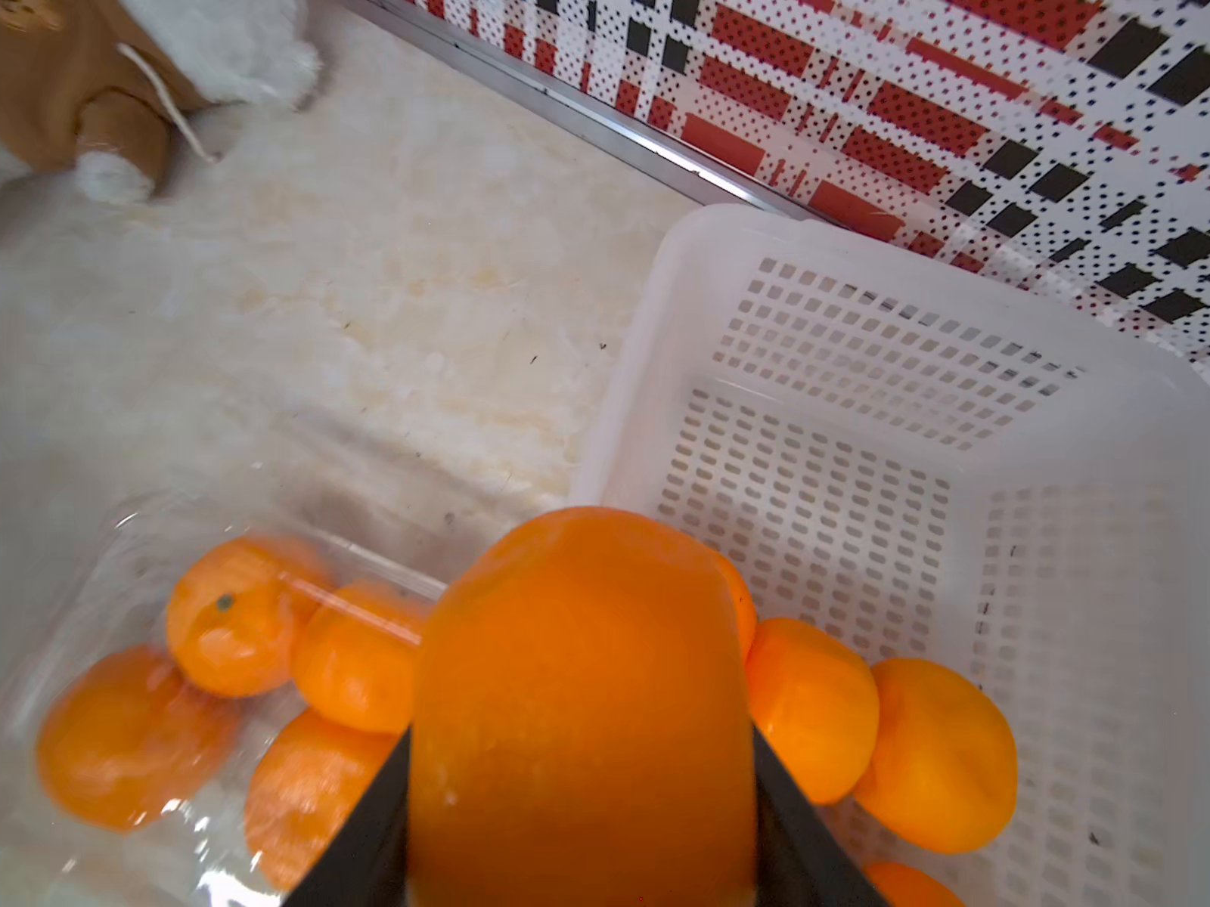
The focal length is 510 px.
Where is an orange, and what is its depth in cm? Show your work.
Pixel: (137, 738)
Opposite edges: (61, 694), (196, 791)
Size in pixels = sqrt((196 - 61)^2 + (791 - 694)^2) = 166 px
Actual size ≈ 7.2 cm
Depth = focal length * actual size / size in pixels = 510 * 7.2 / 166 = 22.1 cm
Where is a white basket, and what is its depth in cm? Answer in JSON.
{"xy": [954, 467], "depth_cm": 32.7}
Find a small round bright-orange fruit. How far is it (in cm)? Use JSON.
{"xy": [812, 688], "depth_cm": 23.0}
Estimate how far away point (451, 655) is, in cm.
7.2
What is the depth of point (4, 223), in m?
0.363
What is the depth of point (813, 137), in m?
0.361
